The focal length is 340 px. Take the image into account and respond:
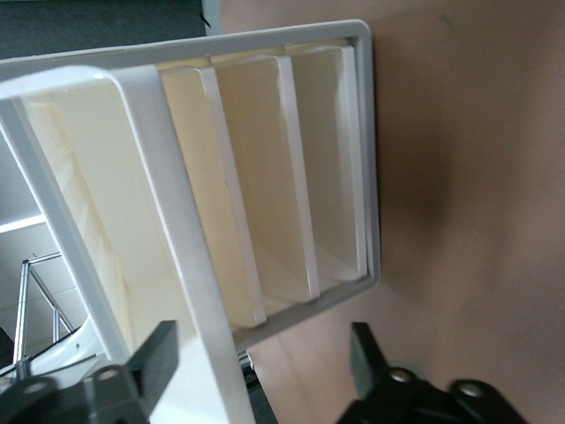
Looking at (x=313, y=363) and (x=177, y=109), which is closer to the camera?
(x=177, y=109)

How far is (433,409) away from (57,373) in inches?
25.62

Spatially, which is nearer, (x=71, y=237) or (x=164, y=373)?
(x=164, y=373)

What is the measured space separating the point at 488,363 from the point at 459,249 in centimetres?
10.3

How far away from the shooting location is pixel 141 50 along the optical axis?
22.6 cm

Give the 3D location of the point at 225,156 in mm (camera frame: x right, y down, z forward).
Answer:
(-50, -49, 285)

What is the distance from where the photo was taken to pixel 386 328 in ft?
1.399

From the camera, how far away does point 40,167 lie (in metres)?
0.224

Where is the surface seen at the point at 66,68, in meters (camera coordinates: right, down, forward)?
(-0.087, -0.059, 0.135)

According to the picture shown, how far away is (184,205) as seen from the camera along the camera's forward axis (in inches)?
4.69

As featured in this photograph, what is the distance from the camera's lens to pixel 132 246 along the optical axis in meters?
0.440

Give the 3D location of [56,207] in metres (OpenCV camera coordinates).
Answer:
(-0.159, -0.006, 0.235)

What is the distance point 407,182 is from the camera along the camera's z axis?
0.323 m

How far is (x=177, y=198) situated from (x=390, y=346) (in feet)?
1.288

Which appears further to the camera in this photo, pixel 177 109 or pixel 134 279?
pixel 134 279

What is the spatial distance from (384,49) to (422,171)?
0.113 meters

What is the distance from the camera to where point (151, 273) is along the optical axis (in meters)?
0.459

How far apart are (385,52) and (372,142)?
0.082 m

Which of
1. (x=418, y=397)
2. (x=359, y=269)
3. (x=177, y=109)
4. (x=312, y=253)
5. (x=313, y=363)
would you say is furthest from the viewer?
(x=313, y=363)

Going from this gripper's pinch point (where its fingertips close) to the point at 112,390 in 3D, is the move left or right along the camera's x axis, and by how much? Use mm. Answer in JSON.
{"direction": "left", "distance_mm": 41}

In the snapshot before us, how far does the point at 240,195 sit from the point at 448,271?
19.9 centimetres

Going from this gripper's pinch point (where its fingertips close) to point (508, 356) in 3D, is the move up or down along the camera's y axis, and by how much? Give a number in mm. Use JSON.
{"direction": "down", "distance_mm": 51}

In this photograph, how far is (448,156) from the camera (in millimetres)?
273

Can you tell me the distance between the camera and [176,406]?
286 millimetres

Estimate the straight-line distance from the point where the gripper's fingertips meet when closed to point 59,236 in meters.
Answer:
0.174

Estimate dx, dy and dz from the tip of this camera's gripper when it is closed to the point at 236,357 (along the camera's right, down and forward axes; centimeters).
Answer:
(-1.1, -0.2, -1.9)

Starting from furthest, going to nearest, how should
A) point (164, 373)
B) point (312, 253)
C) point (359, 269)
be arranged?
point (359, 269) > point (312, 253) > point (164, 373)
